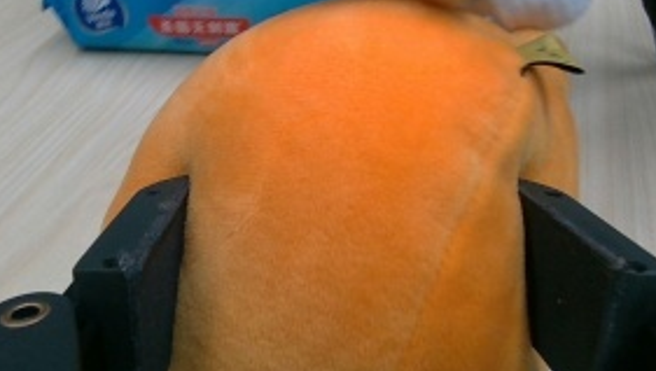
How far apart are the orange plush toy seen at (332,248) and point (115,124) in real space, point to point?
Somewhere around 22.8 centimetres.
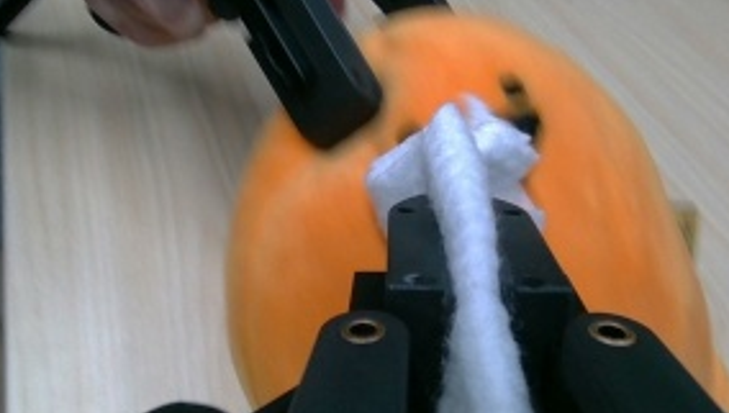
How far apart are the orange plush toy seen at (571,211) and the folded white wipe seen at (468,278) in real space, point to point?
Somewhere around 4.7 centimetres.
